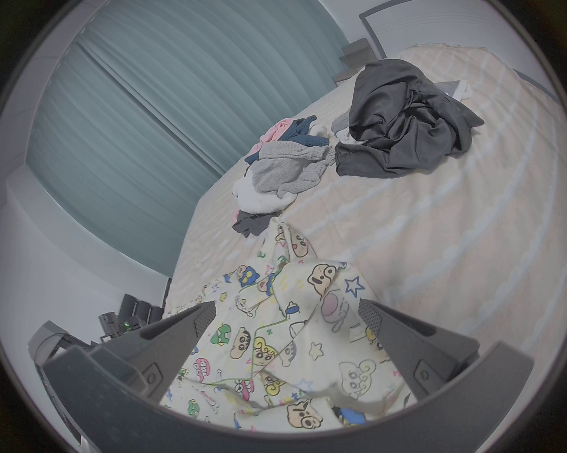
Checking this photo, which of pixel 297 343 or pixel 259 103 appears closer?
pixel 297 343

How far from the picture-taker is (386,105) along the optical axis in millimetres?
183

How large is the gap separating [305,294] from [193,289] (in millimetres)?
384

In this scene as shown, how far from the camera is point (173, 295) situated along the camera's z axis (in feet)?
1.596

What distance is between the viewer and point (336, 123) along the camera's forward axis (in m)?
0.365

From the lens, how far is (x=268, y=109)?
105.2 cm

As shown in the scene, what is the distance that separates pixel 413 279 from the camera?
13.4cm

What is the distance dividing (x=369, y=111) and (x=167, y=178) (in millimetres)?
1530

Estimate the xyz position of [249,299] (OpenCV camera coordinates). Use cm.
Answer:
(-5.6, 12.3, 23.9)

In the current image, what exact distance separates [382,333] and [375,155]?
0.287m

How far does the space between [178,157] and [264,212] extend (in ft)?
4.041

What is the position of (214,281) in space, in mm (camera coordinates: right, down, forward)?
(-163, 132, 334)

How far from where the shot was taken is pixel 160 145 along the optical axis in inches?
37.33

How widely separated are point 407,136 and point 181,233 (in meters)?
1.918

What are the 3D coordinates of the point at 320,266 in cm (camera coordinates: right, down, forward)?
(4.6, 4.9, 18.1)

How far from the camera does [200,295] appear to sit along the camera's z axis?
345 millimetres

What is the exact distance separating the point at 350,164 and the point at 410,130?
0.137m

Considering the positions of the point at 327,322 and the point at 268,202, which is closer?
the point at 327,322

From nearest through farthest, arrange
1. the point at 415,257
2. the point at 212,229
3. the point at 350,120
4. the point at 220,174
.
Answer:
the point at 415,257, the point at 350,120, the point at 212,229, the point at 220,174

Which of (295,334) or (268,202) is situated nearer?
(295,334)

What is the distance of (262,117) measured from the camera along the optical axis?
1076mm

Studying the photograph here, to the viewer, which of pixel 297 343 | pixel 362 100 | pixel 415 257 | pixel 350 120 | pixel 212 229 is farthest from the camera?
pixel 212 229

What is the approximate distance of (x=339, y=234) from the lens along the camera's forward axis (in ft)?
0.755
